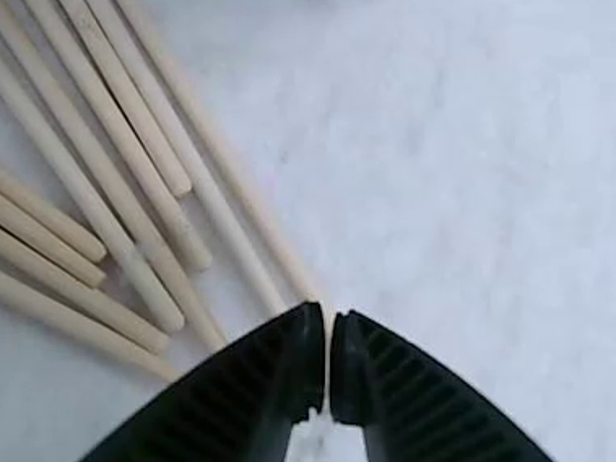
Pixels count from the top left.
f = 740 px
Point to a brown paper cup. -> Not found.
